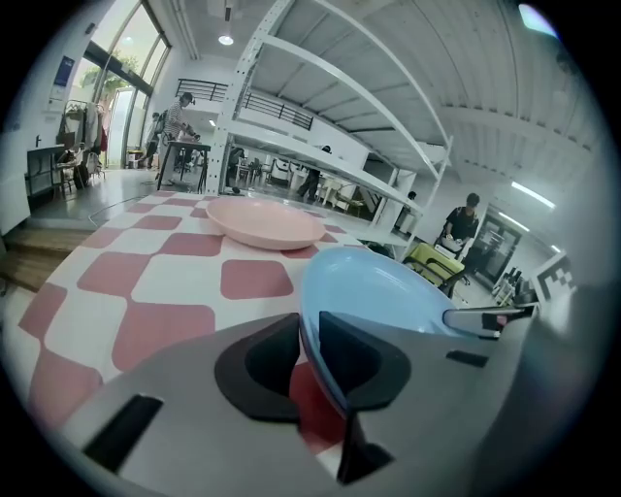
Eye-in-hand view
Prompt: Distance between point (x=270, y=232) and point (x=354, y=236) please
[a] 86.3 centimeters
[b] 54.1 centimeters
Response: [a] 86.3 centimeters

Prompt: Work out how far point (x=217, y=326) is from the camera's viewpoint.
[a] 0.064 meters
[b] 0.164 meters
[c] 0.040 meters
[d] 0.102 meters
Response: [d] 0.102 meters

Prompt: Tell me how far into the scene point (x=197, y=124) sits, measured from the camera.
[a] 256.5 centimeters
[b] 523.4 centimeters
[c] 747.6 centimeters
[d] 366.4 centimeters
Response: [d] 366.4 centimeters

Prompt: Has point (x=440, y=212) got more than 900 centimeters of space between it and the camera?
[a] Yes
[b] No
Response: [b] No

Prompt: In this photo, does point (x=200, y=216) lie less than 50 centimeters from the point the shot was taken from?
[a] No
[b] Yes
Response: [b] Yes

